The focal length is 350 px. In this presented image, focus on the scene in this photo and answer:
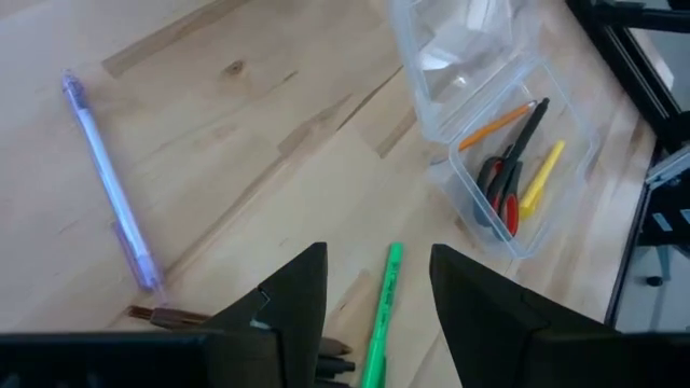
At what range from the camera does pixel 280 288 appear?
7.4 centimetres

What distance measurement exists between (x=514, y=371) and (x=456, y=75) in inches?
14.13

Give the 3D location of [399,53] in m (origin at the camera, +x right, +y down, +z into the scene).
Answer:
(0.050, -0.140, 0.338)

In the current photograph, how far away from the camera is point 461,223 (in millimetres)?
330

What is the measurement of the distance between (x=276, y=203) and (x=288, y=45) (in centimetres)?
13.1

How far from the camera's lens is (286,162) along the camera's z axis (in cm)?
25.9

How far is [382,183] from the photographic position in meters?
0.296

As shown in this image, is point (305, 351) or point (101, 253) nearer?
point (305, 351)

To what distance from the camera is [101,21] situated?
22.1 centimetres

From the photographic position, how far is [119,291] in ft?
0.643

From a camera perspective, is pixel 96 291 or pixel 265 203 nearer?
pixel 96 291

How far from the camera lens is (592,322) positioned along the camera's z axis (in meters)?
0.060

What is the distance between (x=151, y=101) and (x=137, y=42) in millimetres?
42

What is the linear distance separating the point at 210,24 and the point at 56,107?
11.5cm

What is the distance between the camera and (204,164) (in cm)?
23.2

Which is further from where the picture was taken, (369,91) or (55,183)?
(369,91)

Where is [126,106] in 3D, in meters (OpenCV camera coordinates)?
(-0.139, -0.058, 0.217)

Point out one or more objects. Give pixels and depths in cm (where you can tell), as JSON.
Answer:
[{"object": "green pen", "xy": [380, 313], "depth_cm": 26.5}, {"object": "pale purple pen", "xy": [106, 184], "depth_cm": 20.3}, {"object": "clear supply box", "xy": [507, 162]}]
